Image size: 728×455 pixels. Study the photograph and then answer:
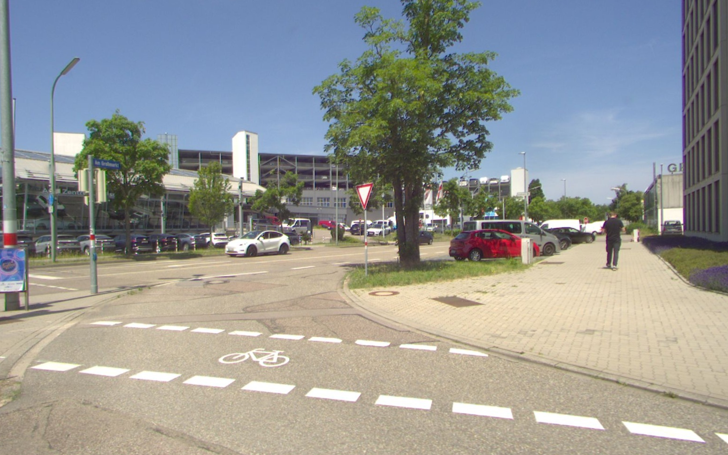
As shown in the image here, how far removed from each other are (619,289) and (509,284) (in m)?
2.50

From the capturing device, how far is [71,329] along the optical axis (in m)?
7.21

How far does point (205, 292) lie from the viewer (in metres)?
11.9

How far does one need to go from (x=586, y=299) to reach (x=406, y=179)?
7015 mm

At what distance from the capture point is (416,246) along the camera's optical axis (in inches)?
651

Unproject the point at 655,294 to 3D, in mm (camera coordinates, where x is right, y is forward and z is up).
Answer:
(6234, 10296, -1382)

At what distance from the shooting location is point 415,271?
15.1 metres

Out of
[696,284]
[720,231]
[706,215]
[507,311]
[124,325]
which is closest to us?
[124,325]

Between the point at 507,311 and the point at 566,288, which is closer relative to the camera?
the point at 507,311

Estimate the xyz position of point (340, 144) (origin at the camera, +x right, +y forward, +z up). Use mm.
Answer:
(-1014, 19046, 3270)

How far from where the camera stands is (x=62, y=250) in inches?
1051

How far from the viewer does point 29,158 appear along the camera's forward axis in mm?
44351

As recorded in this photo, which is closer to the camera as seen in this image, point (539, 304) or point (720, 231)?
point (539, 304)

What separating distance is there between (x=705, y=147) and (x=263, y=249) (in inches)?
1267

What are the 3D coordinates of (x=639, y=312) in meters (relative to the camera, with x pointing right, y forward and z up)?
(4.94, 8.59, -1.47)

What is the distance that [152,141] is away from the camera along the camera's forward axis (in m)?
25.3

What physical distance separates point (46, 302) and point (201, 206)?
1057 inches

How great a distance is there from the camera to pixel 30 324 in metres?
7.62

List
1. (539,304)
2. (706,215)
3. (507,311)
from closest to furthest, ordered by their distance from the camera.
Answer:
1. (507,311)
2. (539,304)
3. (706,215)

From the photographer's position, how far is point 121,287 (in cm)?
1273

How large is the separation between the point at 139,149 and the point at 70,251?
8.03m

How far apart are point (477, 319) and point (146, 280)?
1142cm

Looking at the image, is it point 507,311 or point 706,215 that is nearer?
point 507,311
